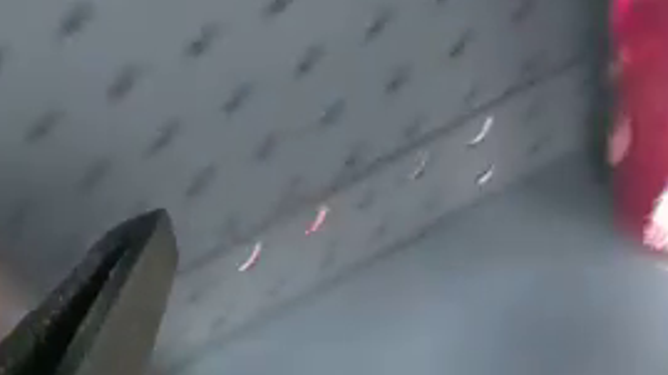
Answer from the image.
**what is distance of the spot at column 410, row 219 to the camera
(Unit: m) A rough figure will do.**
0.33 metres

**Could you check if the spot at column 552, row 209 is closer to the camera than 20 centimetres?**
No

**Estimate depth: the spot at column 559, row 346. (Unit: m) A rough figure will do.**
0.30 metres

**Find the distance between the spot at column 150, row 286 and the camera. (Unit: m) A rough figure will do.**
0.12 metres

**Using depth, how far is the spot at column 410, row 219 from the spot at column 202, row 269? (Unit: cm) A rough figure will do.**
9 centimetres

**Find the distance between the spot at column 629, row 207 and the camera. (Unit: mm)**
288 millimetres

